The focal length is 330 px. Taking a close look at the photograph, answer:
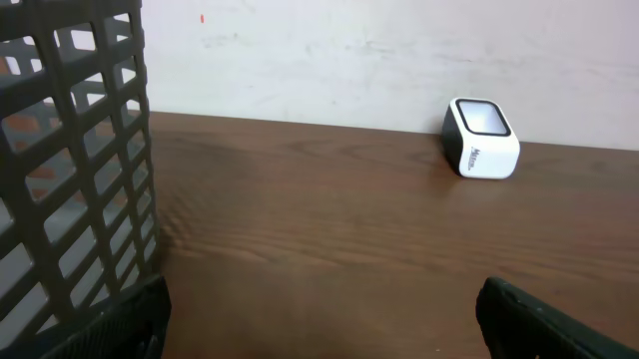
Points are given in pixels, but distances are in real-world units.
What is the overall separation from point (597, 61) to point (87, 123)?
0.729 meters

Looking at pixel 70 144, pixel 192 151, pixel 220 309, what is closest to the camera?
pixel 70 144

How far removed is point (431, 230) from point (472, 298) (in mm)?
93

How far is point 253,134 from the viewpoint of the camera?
0.539 meters

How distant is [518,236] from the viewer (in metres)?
0.377

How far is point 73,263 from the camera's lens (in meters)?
0.161

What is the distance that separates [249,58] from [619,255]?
57.0 centimetres

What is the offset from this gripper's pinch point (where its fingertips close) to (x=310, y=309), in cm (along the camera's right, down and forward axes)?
(-0.9, 7.5, 17.7)

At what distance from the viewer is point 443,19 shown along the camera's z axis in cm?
51.2

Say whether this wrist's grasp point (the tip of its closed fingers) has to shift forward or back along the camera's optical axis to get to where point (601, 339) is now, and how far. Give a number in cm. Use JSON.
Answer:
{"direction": "back", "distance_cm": 3.5}

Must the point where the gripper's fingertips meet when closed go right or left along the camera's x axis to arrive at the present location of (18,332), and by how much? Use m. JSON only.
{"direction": "left", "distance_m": 0.120}

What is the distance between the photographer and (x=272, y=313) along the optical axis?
0.873 feet

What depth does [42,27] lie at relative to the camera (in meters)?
0.117

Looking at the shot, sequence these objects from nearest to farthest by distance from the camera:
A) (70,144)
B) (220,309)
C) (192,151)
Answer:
(70,144) → (220,309) → (192,151)

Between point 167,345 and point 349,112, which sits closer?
point 167,345

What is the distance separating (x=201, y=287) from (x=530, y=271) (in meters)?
0.325

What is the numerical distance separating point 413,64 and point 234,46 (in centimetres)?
30.1

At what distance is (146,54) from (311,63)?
0.273 m

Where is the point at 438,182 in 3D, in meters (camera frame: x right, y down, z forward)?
(0.168, 0.004, 0.463)

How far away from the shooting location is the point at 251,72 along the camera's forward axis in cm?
55.0

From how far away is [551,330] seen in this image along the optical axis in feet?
0.215

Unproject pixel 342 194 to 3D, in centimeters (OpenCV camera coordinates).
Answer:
(2.8, 1.9, 41.8)

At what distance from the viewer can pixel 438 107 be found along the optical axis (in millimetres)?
587

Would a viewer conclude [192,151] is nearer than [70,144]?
No

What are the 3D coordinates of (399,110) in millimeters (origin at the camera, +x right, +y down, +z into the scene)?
(143, -128, 589)

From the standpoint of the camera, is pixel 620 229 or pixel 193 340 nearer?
pixel 193 340

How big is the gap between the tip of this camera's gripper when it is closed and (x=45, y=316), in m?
0.129
